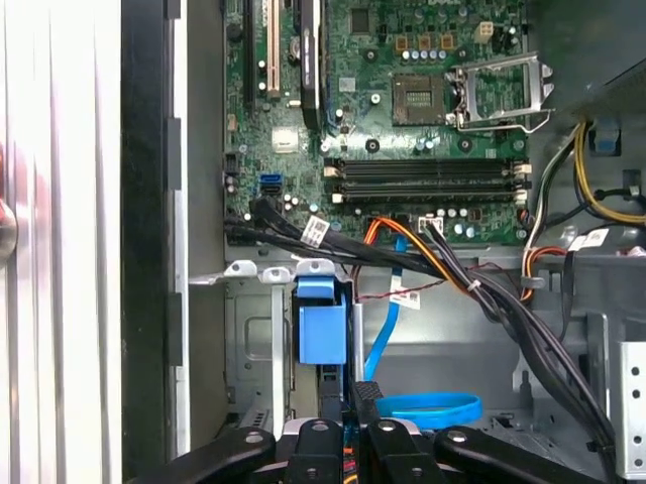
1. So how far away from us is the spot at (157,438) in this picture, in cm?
About 16.5 cm
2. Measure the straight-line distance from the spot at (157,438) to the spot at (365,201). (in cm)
About 21.5 cm
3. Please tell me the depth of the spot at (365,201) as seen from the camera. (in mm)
About 315 mm
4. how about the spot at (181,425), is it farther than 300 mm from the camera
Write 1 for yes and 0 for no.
0
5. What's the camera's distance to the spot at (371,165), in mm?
About 315 mm
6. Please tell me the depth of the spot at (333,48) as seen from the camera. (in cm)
About 32.9 cm
